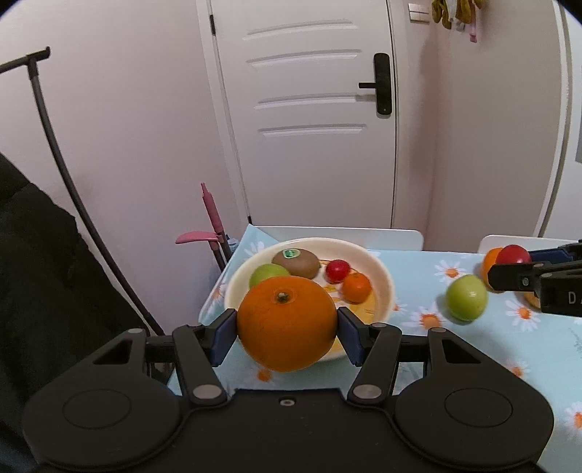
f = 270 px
Operator: the large round orange, width
(Unit: metres)
Robot: 0.051
Operator: Could you work out the distance between the cream bowl at (382,277) and the large round orange at (287,322), in metres?
Robot: 0.226
Operator: In terms of depth, which comes first from the camera: the cream bowl or the large round orange?
Robot: large round orange
